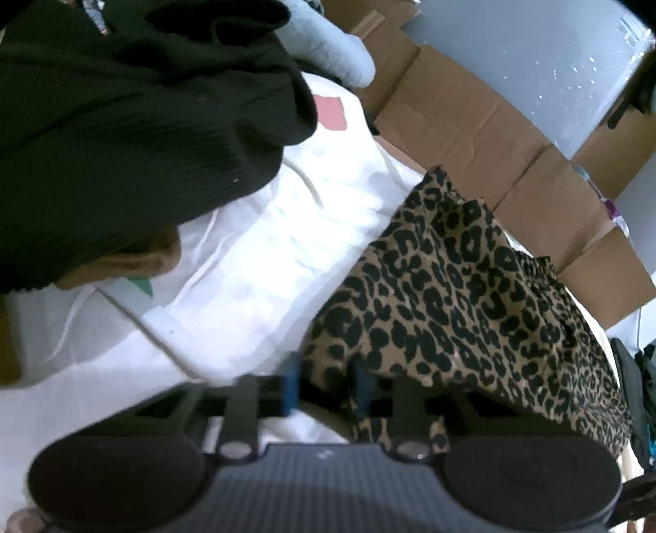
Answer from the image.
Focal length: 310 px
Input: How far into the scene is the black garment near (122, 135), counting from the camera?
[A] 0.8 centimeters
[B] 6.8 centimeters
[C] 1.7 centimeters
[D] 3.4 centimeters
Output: B
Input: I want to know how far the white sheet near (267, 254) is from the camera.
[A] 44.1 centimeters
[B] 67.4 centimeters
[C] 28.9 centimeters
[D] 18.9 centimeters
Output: D
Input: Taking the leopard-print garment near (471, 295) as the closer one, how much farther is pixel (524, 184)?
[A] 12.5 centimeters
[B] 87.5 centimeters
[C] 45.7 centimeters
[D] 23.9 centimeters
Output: D
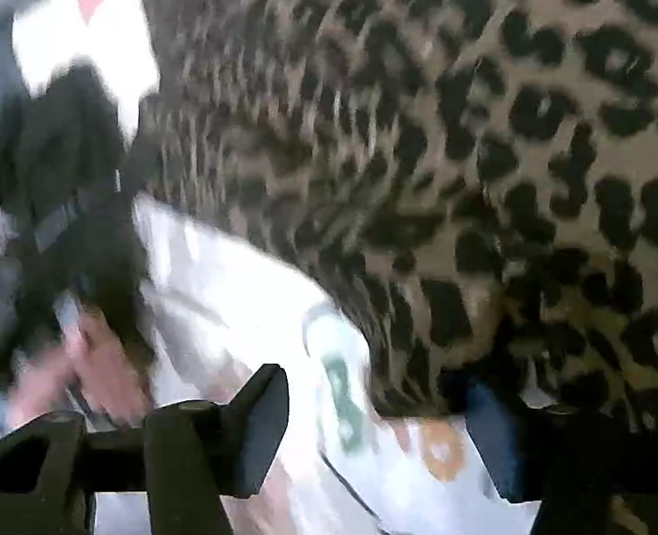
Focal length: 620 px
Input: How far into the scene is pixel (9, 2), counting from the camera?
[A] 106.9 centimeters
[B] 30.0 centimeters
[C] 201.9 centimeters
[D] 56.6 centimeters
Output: D
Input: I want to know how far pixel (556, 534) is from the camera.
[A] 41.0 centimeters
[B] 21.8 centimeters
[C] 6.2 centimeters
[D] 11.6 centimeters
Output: C
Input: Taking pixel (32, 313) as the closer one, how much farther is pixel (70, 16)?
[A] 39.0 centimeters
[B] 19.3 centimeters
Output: B
